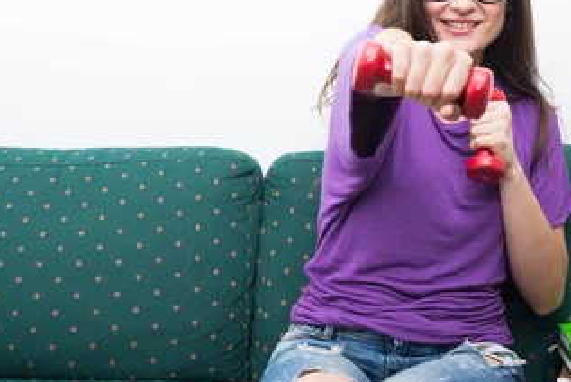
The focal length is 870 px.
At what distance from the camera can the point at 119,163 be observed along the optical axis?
6.44 ft

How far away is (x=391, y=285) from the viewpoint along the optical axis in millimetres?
1477

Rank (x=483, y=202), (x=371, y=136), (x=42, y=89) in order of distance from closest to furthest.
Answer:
(x=371, y=136), (x=483, y=202), (x=42, y=89)

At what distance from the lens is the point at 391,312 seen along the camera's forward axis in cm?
146

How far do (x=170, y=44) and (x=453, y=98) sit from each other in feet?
4.13

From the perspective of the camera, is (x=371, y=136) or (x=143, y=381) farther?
(x=143, y=381)

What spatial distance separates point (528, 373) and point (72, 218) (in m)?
1.00

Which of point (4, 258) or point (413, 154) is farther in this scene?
point (4, 258)

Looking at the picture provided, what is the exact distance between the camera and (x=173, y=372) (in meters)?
1.83

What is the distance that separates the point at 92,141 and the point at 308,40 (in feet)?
1.94

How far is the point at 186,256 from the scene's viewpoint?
1.87 meters

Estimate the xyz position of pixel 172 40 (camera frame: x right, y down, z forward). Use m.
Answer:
(-0.28, -0.37, 2.13)

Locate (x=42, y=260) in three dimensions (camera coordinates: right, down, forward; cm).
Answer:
(-51, 14, 189)

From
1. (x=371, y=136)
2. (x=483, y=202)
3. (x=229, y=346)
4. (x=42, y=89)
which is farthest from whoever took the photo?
(x=42, y=89)

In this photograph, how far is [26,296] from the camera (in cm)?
188

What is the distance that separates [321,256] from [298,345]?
0.18m

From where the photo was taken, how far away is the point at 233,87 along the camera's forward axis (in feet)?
6.98

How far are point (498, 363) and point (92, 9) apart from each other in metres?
1.31

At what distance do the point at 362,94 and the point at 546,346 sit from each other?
2.66ft

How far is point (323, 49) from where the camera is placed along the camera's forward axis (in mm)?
2079

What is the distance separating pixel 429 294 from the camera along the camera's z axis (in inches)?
58.8

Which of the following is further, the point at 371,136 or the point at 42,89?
the point at 42,89

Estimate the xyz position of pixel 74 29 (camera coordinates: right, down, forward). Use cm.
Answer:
(-51, -40, 216)
